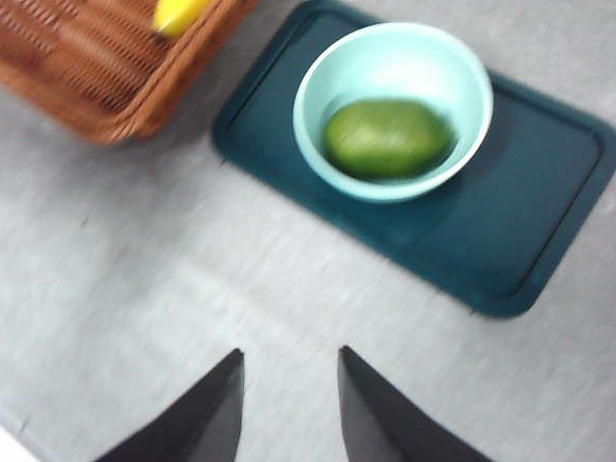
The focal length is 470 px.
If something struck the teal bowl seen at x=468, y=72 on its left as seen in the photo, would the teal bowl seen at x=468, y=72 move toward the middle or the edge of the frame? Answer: the edge
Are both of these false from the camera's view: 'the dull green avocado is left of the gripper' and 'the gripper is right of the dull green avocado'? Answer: yes
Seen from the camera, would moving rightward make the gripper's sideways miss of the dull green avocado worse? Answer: no
